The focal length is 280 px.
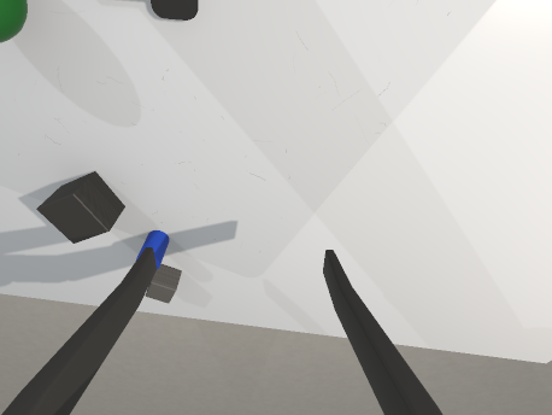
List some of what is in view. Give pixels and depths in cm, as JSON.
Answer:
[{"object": "block", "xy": [164, 284], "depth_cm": 23.1}, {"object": "cap", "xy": [158, 244], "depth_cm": 20.9}]

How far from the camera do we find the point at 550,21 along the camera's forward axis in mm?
149

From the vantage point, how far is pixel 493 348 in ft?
1.120

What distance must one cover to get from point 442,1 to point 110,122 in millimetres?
191

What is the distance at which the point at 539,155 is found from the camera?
0.195 meters

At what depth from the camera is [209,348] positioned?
183.5 centimetres

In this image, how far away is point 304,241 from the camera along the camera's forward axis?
0.768ft

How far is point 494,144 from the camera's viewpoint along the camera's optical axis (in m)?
0.189

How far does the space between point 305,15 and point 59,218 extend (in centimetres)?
19.2

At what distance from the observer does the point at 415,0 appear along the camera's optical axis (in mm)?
138

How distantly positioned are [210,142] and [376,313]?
236mm

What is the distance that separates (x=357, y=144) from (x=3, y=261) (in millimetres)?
320

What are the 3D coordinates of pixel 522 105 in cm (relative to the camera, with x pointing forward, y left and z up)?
(17.4, -13.9, 5.9)

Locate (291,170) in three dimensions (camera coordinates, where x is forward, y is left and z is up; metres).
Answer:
(0.192, -0.009, 0.025)

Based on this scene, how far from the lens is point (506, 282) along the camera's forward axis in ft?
0.895
